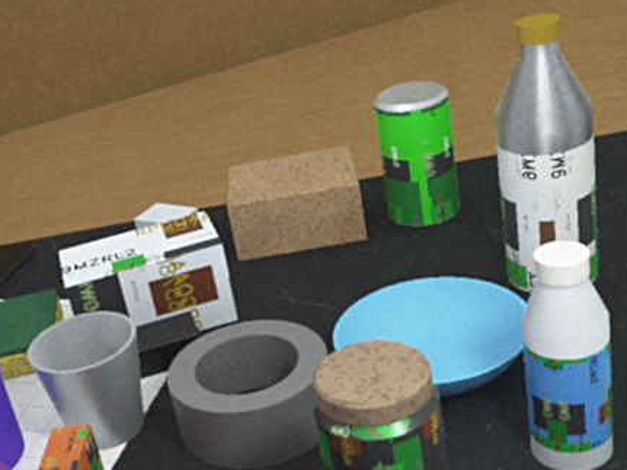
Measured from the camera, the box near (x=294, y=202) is 96.6 centimeters away.
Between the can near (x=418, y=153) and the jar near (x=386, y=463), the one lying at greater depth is the can.
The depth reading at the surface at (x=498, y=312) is 80.2 centimeters.
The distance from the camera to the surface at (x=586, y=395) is 64.0 centimeters.
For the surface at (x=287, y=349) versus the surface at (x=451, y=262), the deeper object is the surface at (x=451, y=262).
